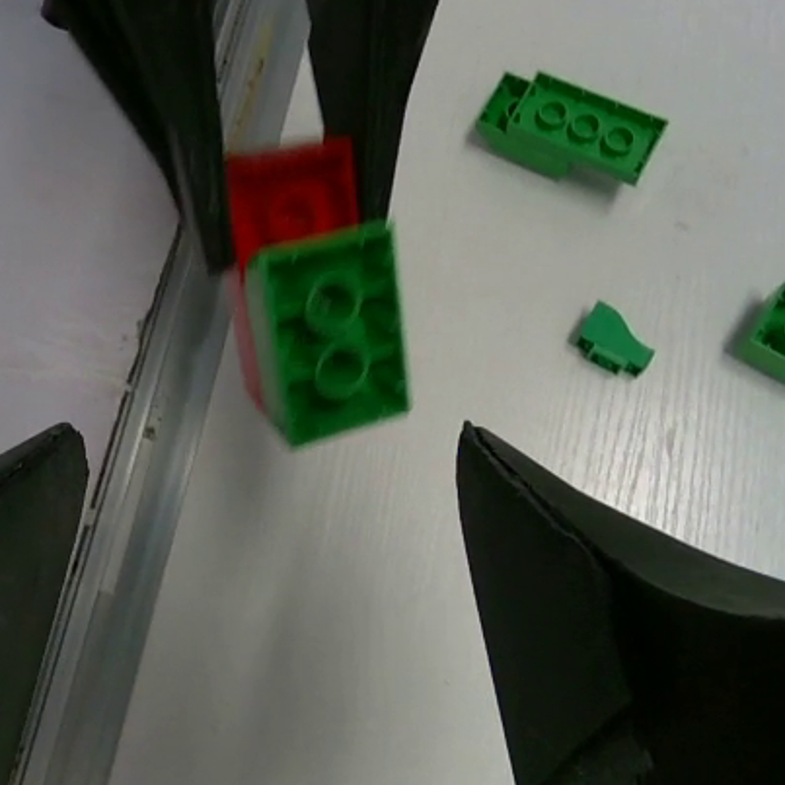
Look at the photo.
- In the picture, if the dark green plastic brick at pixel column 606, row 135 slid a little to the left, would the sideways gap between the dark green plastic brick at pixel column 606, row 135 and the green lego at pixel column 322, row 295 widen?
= no
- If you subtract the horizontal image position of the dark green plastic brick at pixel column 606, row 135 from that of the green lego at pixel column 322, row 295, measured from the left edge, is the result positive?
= no
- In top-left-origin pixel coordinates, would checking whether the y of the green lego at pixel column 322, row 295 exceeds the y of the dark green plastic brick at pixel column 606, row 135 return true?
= yes
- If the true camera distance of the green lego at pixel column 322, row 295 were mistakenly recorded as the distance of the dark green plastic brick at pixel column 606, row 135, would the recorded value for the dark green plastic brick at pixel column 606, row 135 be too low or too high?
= too low
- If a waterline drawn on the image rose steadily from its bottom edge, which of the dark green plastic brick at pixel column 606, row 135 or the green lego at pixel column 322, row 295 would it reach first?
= the green lego
